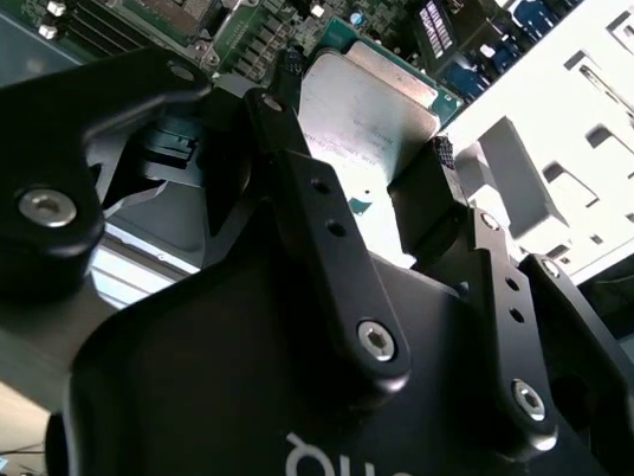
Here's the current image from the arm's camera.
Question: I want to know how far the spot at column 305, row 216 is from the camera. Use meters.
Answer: 0.083 meters

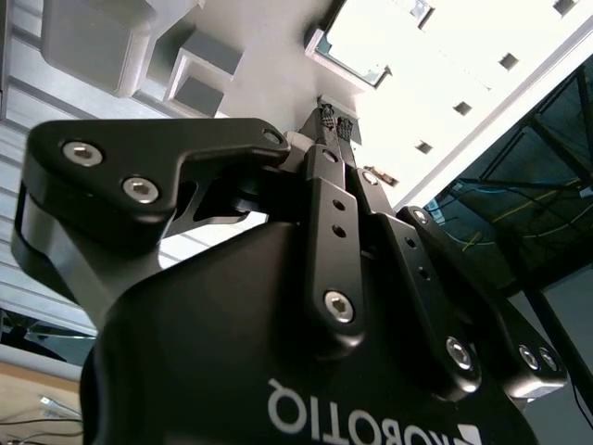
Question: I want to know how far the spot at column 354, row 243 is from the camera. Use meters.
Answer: 0.091 meters

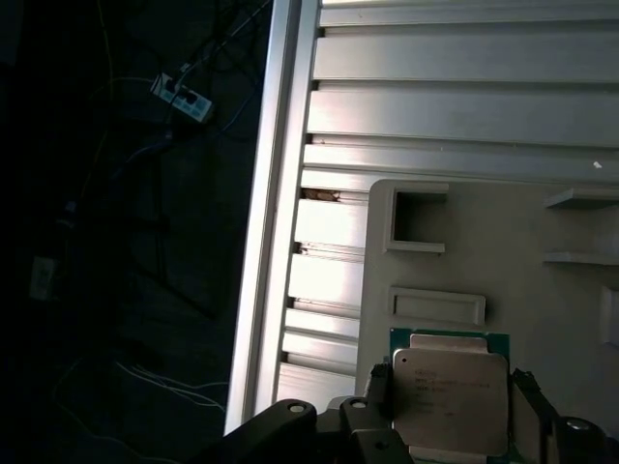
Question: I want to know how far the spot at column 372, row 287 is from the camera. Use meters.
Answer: 0.245 meters

